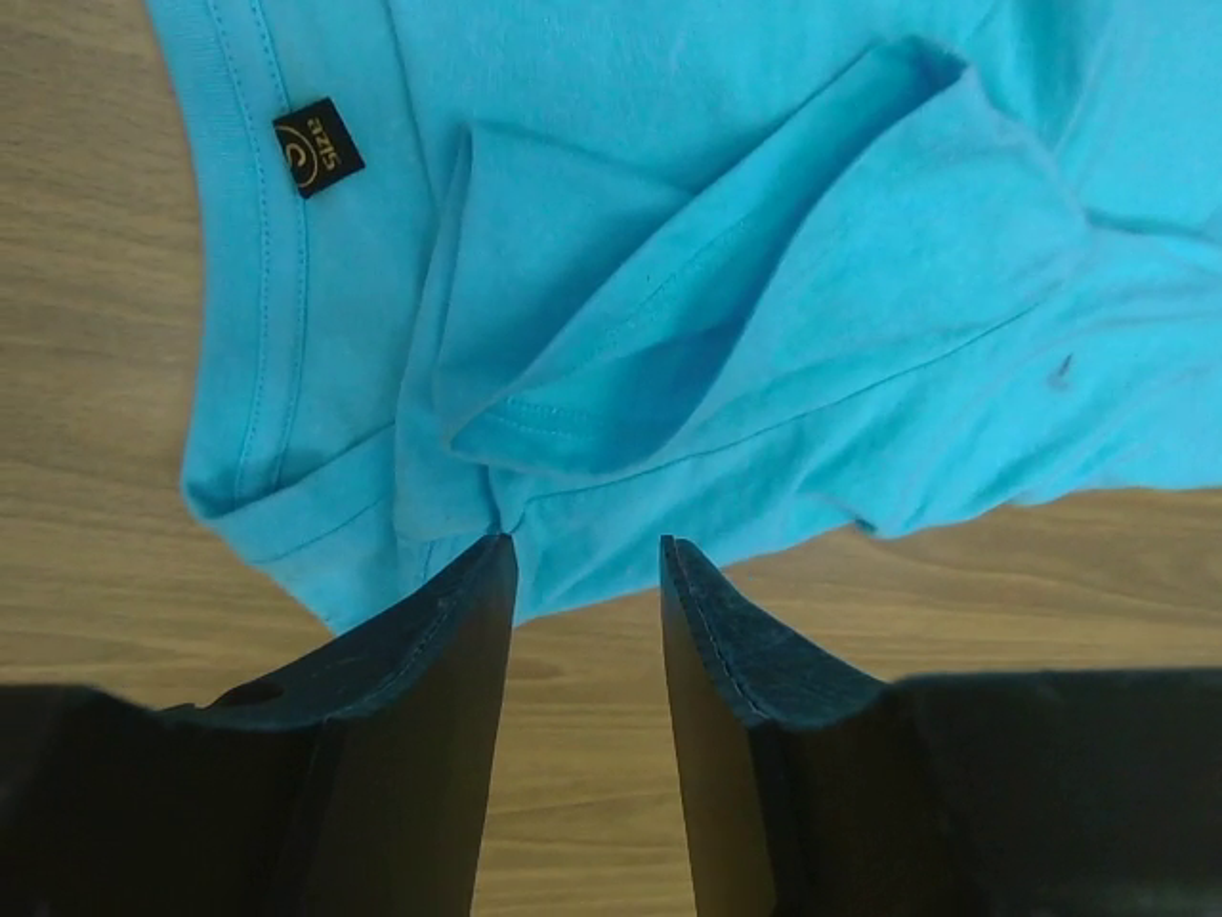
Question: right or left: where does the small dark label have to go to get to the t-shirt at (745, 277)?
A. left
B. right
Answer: B

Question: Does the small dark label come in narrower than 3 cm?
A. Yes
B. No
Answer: A

